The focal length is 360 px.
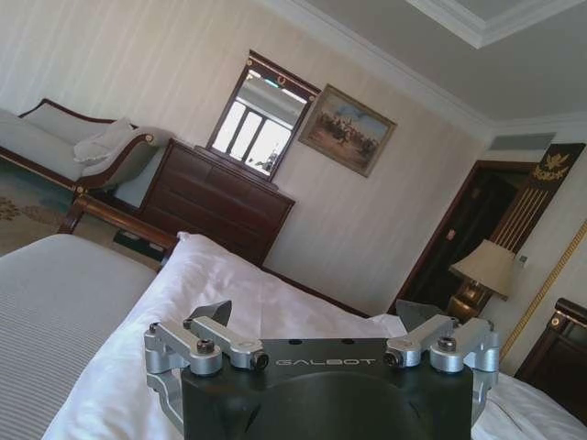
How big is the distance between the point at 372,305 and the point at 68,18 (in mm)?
3974

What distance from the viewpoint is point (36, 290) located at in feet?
3.433

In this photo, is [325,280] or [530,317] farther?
[325,280]

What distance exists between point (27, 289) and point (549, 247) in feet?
9.549

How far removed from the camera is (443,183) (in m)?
3.784

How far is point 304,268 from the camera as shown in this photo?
3.792 meters

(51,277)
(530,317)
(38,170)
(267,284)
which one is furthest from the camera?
(38,170)

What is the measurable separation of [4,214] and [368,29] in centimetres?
309.0

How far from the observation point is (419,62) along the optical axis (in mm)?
3239

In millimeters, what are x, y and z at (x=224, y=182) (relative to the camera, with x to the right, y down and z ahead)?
(-605, -360, 3066)

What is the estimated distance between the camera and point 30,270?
111.9 centimetres

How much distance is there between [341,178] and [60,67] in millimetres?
2753

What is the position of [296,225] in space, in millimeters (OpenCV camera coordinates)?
(11, -3, 3695)

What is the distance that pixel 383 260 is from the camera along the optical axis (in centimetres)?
387.7

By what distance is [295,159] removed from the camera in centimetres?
356.6

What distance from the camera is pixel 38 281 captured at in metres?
1.088

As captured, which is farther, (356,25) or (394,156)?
(394,156)

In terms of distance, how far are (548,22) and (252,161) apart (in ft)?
7.914

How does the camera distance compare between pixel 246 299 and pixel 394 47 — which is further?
pixel 394 47

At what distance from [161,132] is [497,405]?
2.712 meters

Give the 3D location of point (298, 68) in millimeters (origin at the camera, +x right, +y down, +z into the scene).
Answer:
(27, -1483, 3399)

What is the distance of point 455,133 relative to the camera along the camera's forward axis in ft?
12.111

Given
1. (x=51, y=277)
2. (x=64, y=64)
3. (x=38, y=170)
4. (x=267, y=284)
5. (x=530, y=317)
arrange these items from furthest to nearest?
(x=64, y=64), (x=38, y=170), (x=530, y=317), (x=267, y=284), (x=51, y=277)
